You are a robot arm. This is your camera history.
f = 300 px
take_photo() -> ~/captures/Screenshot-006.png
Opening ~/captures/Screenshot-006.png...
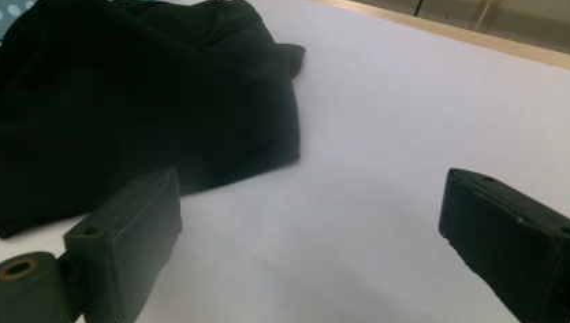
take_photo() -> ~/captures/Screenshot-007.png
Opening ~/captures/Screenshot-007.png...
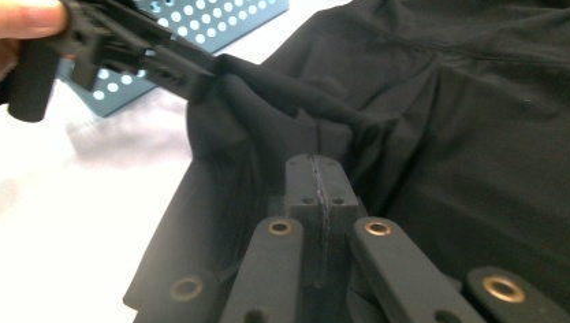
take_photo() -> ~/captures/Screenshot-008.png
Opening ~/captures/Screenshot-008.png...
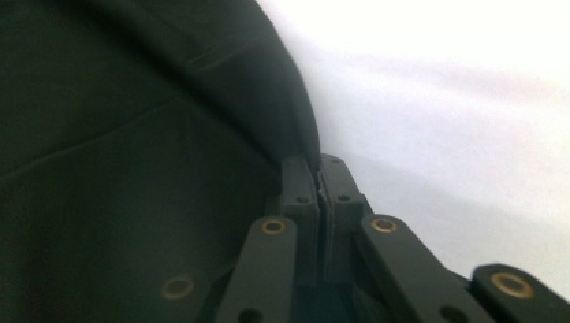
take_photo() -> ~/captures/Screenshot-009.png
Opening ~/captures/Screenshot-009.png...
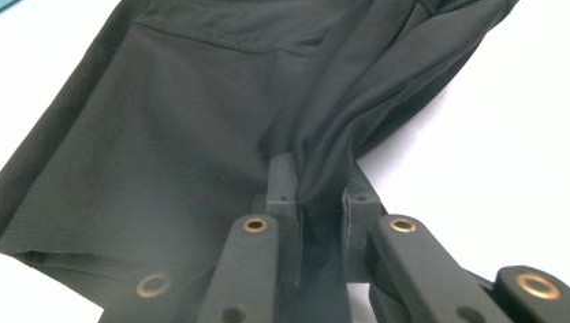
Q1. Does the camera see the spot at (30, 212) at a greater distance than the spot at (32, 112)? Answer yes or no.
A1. No

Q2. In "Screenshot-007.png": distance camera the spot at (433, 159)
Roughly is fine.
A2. Estimated at 18 cm.

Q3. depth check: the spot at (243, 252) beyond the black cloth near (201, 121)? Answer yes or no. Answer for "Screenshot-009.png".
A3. No

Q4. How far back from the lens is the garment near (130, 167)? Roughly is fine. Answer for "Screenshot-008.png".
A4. The garment near (130, 167) sits about 15 cm away.

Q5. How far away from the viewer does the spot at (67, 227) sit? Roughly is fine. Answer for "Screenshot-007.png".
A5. That's 22 cm.

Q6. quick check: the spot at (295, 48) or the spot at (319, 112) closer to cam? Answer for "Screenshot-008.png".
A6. The spot at (319, 112).

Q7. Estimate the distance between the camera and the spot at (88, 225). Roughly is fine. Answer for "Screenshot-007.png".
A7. I'd say 22 cm.

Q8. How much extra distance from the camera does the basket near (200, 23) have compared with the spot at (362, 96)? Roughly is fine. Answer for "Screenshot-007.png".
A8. Around 8 cm, I think.

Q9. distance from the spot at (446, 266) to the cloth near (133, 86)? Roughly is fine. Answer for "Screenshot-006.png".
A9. 20 cm or so.

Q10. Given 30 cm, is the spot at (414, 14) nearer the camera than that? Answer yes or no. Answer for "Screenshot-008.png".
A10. Yes

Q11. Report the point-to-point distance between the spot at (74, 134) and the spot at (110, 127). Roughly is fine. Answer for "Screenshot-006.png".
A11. Around 2 cm.

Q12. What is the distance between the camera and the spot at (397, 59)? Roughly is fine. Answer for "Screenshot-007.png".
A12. Depth: 25 cm.

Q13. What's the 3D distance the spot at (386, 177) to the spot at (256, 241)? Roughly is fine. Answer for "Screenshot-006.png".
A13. Somewhere around 8 cm.

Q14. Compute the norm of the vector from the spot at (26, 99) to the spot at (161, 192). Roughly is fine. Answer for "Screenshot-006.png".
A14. My estimate is 17 cm.

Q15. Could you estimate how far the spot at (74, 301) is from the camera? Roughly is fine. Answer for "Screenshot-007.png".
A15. 18 cm, roughly.

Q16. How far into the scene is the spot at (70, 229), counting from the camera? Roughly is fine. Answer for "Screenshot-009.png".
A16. Maybe 14 cm.

